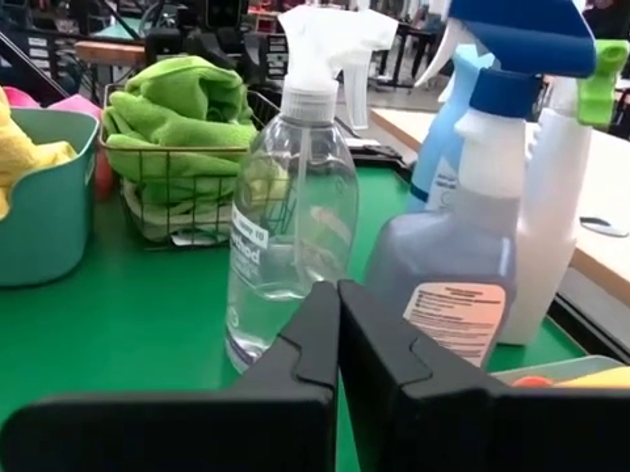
Seen from the camera, the spot at pixel x=387, y=74 lies at a depth of 243 inches.
The depth at the spot at pixel x=61, y=28 is 78 inches.
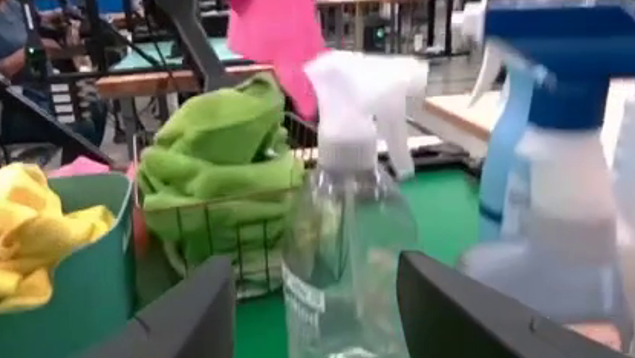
Seen from the camera, the spot at pixel x=65, y=294 lies at a depth of 15 inches.
The depth at the spot at pixel x=476, y=153 is 33 inches.
